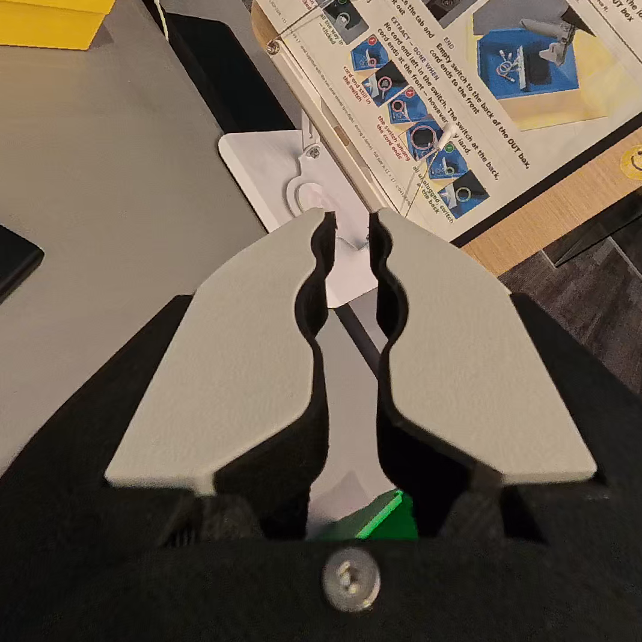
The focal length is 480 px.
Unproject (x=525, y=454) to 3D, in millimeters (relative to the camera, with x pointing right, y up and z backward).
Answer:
(28, -18, -69)

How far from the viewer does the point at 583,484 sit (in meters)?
0.07

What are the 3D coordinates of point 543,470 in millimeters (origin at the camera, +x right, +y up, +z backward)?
(30, -19, -67)

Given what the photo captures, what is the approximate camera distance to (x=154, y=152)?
0.45 m

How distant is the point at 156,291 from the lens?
40.0cm

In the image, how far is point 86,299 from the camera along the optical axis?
1.203 feet

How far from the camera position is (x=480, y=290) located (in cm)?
9.5

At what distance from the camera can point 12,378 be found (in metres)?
0.32

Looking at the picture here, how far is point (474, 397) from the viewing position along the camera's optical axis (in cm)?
7.6

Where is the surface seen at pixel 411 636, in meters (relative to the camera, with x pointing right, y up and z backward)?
(0.009, -0.029, -0.051)

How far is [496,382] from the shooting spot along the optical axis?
0.08 metres

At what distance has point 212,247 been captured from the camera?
0.45 m
